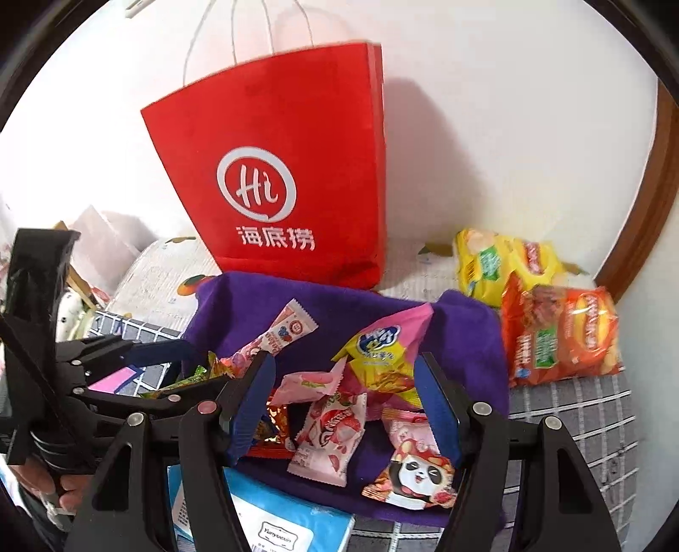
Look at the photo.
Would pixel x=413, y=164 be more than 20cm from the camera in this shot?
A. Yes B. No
A
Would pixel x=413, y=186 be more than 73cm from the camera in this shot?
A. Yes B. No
B
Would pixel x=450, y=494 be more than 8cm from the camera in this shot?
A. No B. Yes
B
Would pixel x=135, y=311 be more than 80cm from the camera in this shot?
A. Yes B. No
B
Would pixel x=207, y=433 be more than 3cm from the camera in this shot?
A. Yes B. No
A
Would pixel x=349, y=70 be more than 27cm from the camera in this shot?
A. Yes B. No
B
